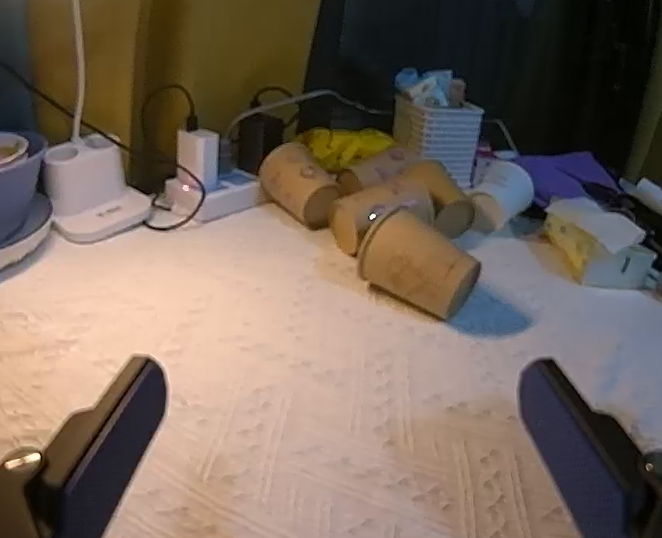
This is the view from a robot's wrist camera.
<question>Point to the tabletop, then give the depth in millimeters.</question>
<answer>(265, 356), 327 millimeters</answer>
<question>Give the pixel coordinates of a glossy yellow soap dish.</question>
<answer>I don't see any glossy yellow soap dish in this image.</answer>
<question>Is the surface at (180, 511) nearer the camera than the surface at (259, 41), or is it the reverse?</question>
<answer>the surface at (180, 511)</answer>
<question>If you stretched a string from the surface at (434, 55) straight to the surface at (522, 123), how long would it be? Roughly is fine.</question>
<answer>approx. 373 millimeters</answer>
